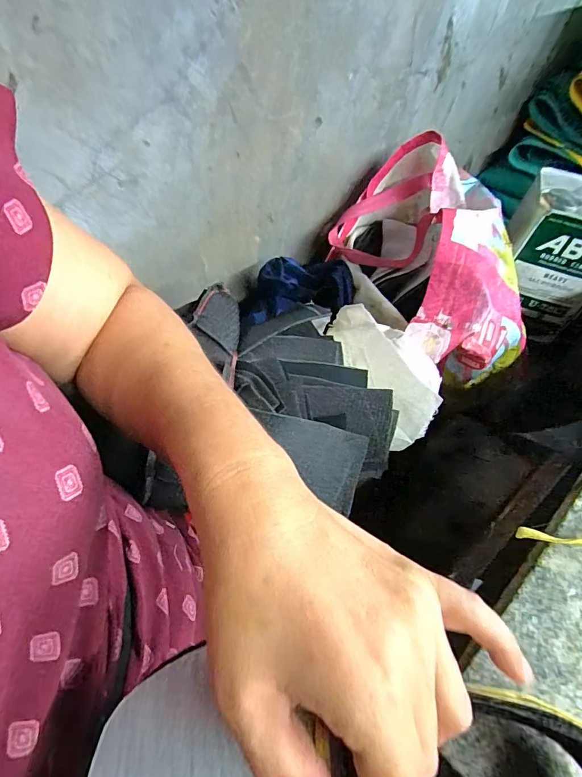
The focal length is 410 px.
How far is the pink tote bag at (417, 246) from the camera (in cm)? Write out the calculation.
Opposite edges: (371, 180), (524, 349)
Actual span ≈ 30.6 cm
Span in the image = √((524 − 371)² + (349 − 180)²) = 228 px
Distance from the camera = focal length × actual span ÷ span in the image = 410 × 30.6 ÷ 228 = 55.0 cm
